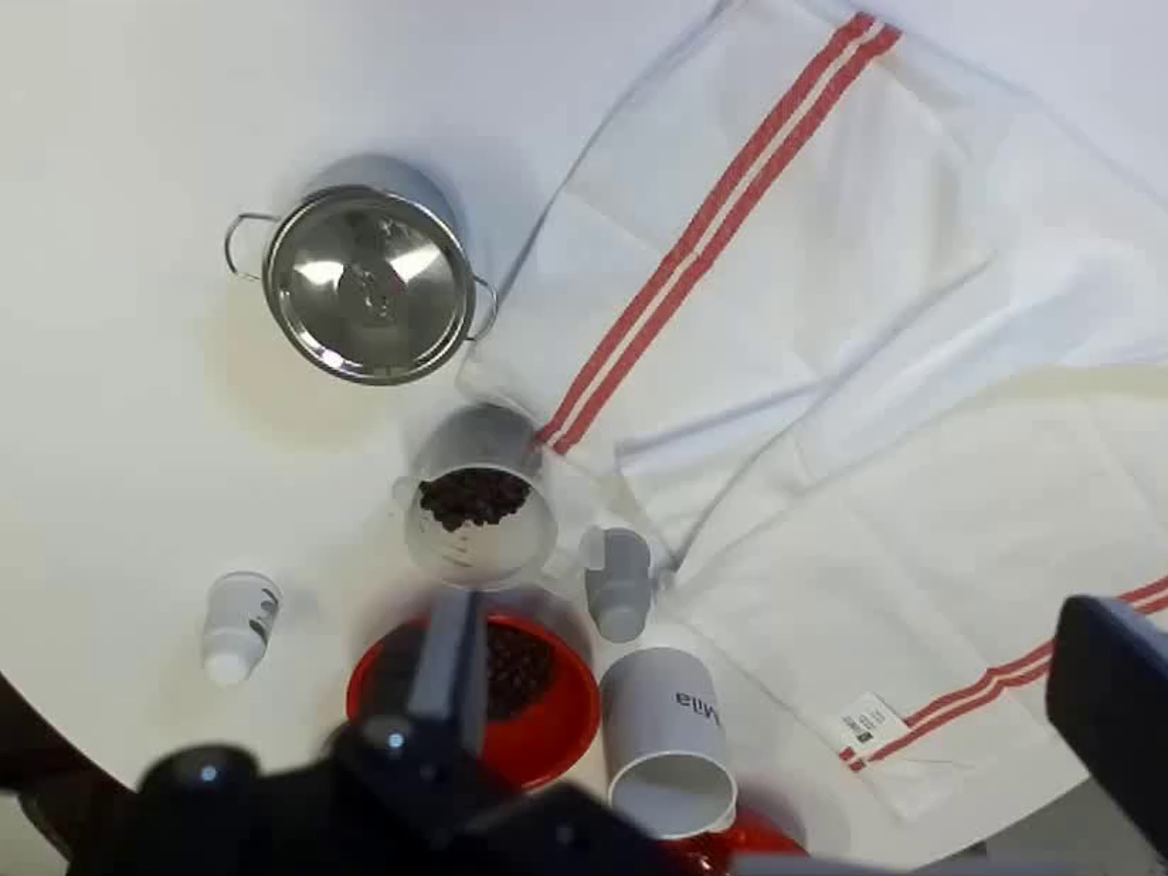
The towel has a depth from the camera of 0.673 m.
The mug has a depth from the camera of 0.679 m.
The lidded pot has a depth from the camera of 0.505 m.
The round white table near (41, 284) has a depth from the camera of 0.569 m.
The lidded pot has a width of 0.101 m.
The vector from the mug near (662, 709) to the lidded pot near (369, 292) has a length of 0.333 m.
